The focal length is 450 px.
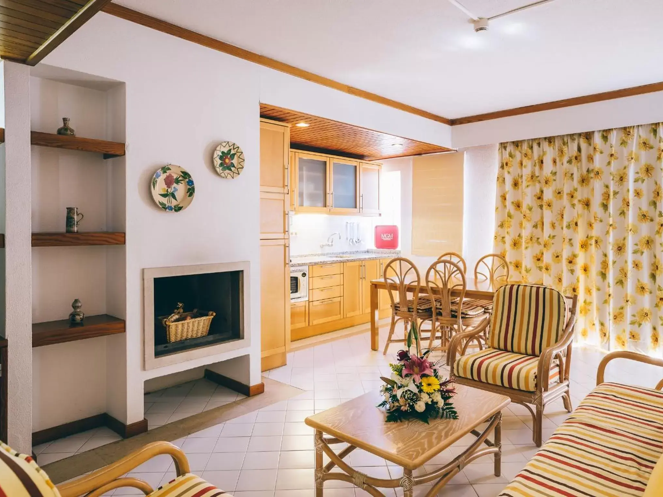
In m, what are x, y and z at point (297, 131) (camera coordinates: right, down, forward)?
(-0.33, -1.17, 4.53)

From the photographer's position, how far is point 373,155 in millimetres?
6136

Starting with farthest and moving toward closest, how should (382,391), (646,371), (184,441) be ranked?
(646,371) > (184,441) > (382,391)

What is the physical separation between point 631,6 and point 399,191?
417cm

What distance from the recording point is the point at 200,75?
10.0 ft

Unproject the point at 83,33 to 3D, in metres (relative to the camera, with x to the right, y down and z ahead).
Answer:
(-1.37, -1.19, 2.52)

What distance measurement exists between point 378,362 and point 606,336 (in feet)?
7.78

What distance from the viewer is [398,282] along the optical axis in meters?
4.65

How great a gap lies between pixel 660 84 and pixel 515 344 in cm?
294

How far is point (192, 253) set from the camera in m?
3.05

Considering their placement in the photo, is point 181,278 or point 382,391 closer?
point 382,391

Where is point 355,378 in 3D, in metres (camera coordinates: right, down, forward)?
(0.20, 1.08, 3.77)

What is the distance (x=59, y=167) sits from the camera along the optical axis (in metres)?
2.75

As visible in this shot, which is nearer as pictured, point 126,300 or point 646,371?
point 126,300

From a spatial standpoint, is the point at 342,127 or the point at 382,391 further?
the point at 342,127

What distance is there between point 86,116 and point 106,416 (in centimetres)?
190

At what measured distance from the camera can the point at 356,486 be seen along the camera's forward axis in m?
2.11

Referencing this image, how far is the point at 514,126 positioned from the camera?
5.02 metres

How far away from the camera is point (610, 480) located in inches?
59.2

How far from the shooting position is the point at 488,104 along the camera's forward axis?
4822 mm

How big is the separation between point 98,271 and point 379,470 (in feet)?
6.85

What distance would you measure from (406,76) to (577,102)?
1972 mm

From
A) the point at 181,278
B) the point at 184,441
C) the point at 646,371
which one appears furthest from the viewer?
the point at 646,371
